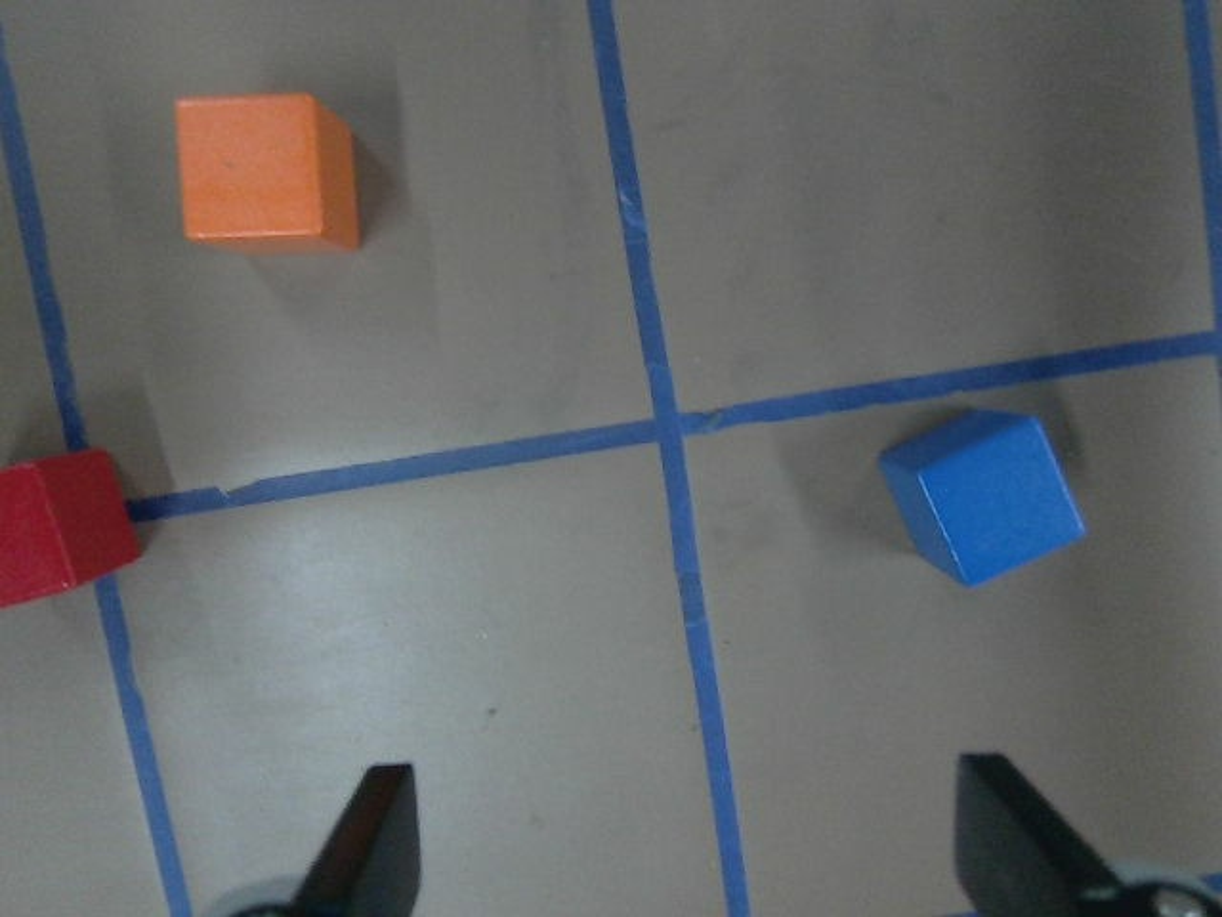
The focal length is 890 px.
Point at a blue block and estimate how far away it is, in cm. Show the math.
Location: (978, 486)
Edge pixels: (950, 423), (1014, 565)
Apparent size = sqrt((1014 - 950)^2 + (565 - 423)^2) = 156 px
True size: about 6.1 cm
Depth = focal length * true size / apparent size = 890 * 6.1 / 156 = 34.8 cm
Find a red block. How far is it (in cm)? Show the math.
Location: (65, 526)
Edge pixels: (41, 461), (72, 587)
Apparent size = sqrt((72 - 41)^2 + (587 - 461)^2) = 130 px
True size: about 4.8 cm
Depth = focal length * true size / apparent size = 890 * 4.8 / 130 = 32.9 cm
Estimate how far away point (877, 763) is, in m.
0.39
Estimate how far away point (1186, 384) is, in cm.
37.2
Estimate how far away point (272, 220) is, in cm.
31.2
